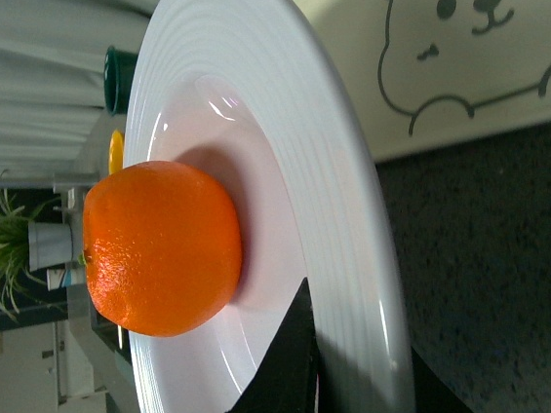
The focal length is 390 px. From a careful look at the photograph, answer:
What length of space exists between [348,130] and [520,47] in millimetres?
111

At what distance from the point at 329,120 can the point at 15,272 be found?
63.34 inches

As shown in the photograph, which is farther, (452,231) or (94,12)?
(94,12)

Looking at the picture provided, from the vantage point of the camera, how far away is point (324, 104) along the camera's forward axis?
0.217 feet

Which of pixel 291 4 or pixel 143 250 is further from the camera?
pixel 143 250

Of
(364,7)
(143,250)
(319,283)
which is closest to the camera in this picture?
(319,283)

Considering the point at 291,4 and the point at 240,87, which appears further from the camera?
the point at 240,87

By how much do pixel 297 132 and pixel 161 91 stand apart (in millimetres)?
119

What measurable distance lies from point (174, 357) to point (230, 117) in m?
0.13

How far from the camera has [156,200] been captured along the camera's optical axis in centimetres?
14.3

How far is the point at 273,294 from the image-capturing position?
0.495 feet

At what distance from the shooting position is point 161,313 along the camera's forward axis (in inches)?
5.68

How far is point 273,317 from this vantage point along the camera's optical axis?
6.02 inches

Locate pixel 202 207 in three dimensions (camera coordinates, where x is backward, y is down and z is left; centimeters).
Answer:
(-14.9, 0.1, 2.8)

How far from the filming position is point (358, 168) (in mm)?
61

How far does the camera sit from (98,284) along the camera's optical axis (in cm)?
14.5

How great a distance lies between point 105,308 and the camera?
0.15m

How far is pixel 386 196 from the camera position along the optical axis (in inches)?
7.54

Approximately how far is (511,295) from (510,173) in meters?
0.05

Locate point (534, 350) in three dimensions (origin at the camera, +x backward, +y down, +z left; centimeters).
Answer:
(-13.7, 5.2, -9.4)

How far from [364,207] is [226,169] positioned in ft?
0.36

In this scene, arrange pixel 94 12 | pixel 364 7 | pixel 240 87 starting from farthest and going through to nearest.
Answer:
pixel 94 12 → pixel 364 7 → pixel 240 87

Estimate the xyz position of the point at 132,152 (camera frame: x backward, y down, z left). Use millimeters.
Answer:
(-228, -32, 83)
